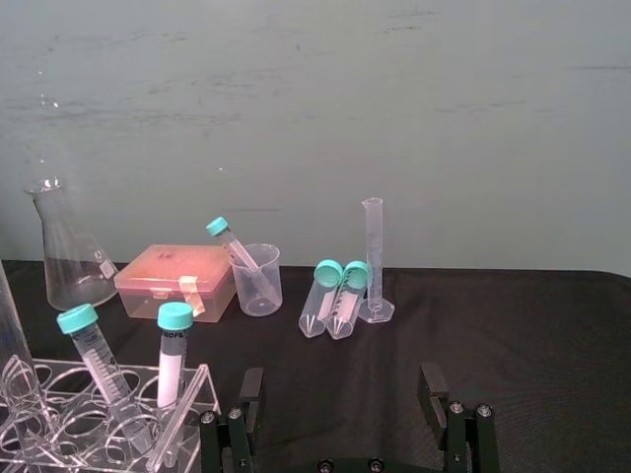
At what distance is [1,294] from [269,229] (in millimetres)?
592

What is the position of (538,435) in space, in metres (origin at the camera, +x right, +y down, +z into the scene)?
(0.166, 0.145, 0.290)

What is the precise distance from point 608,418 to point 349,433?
0.202 metres

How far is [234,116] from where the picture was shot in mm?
727

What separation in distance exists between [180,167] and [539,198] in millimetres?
692

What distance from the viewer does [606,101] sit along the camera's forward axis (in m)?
0.609

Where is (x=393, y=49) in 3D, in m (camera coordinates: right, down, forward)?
(0.121, -0.314, 0.627)

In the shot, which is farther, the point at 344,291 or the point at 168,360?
the point at 344,291

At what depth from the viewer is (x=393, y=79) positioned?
0.647 metres

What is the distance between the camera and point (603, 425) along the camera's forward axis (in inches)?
11.58

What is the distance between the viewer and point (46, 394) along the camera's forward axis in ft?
1.184

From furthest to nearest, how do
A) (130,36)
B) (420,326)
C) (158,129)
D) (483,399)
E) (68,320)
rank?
1. (158,129)
2. (130,36)
3. (420,326)
4. (483,399)
5. (68,320)

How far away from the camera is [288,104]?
27.49 inches

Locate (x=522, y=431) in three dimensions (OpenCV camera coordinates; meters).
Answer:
(0.155, 0.144, 0.294)

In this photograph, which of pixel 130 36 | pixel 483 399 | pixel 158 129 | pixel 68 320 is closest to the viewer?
pixel 68 320

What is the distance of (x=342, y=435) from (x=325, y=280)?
198mm

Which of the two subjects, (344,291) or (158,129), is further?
(158,129)

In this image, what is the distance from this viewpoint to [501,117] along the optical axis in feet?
2.111

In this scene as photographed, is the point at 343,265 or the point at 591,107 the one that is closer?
the point at 591,107

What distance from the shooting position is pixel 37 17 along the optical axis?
2.300ft

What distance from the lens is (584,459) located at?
10.70 inches

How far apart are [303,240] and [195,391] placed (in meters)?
0.580

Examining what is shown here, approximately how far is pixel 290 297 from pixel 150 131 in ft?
1.683
